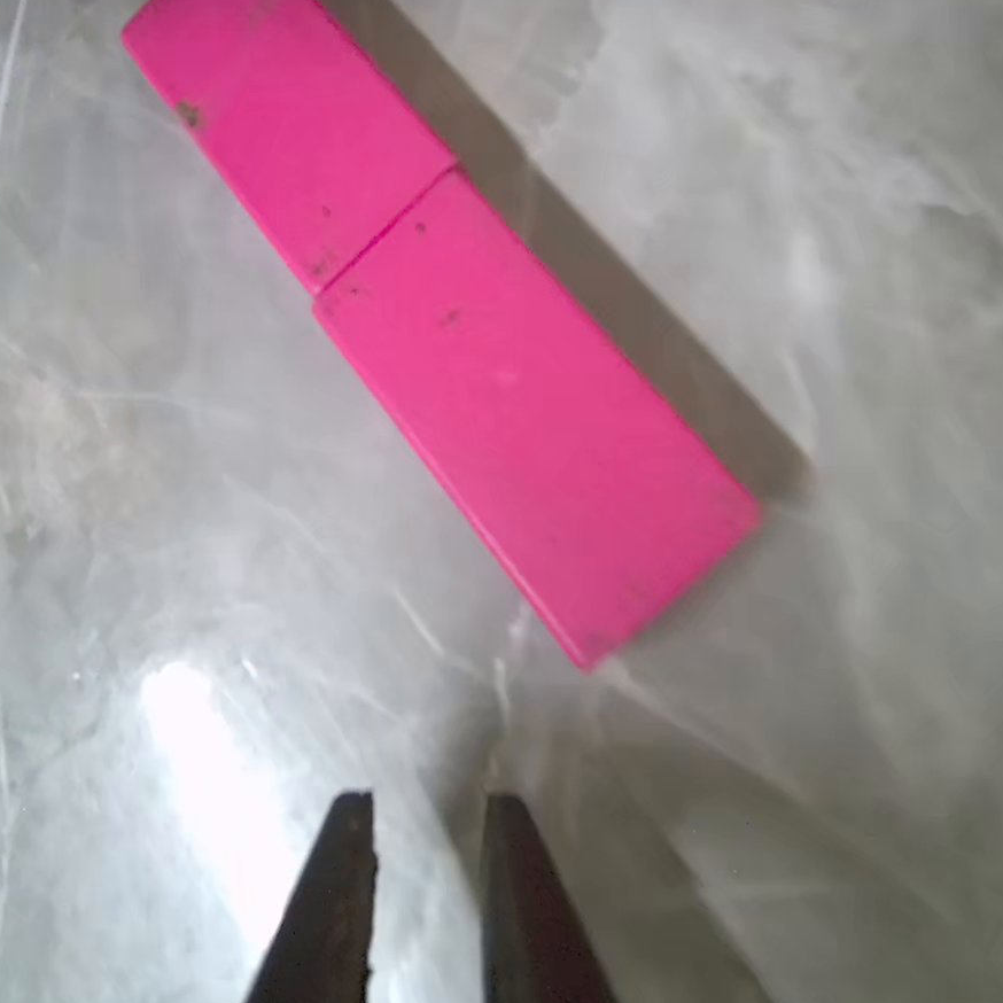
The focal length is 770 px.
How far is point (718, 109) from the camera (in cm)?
11.6
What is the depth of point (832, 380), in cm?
10.5
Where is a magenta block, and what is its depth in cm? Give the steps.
Pixel: (597, 494)
Opposite edges: (345, 354), (499, 218)
Apparent span = √((499 − 345)² + (354 − 218)²) = 205 px
Physical span ≈ 2.8 cm
Depth = focal length × physical span / apparent span = 770 × 2.8 / 205 = 10.5 cm
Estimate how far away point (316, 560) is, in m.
0.12
